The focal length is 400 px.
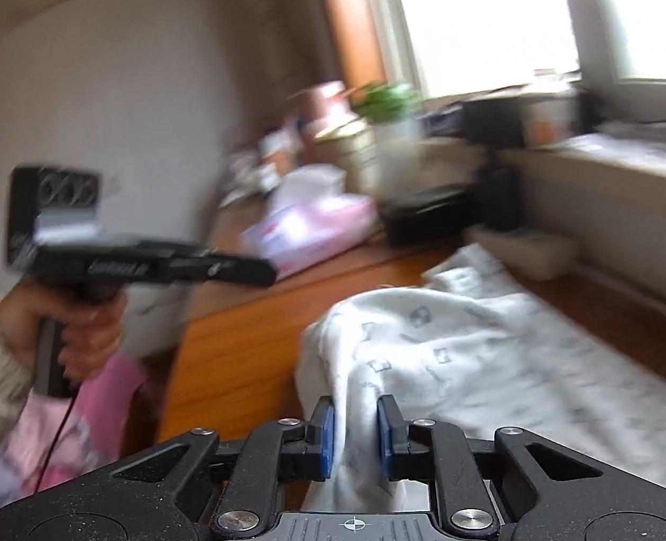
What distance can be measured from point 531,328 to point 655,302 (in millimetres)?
114

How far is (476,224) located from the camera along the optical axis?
0.452 m

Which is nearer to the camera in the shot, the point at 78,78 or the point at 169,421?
the point at 169,421

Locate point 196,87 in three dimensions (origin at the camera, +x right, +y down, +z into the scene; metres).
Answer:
(-0.617, -0.837, 1.594)

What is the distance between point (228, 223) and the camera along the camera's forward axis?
872 millimetres

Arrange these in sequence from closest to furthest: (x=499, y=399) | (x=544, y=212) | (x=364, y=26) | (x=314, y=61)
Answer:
(x=499, y=399), (x=544, y=212), (x=364, y=26), (x=314, y=61)

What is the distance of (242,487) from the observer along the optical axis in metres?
0.061

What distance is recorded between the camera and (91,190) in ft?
0.791

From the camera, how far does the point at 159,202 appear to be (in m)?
1.749

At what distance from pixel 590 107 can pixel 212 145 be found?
162.7 centimetres

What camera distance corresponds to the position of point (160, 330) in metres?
1.921

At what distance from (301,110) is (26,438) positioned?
949mm

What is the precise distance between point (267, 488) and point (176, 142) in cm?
186.7

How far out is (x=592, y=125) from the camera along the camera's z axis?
12.90 inches

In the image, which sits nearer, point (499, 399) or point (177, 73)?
point (499, 399)

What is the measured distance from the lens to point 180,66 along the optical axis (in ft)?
5.086

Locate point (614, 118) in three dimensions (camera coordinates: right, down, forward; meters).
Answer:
(0.292, -0.171, 0.322)

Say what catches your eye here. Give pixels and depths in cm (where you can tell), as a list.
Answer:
- tabletop (236, 353): 33.3 cm
- garment (460, 337)
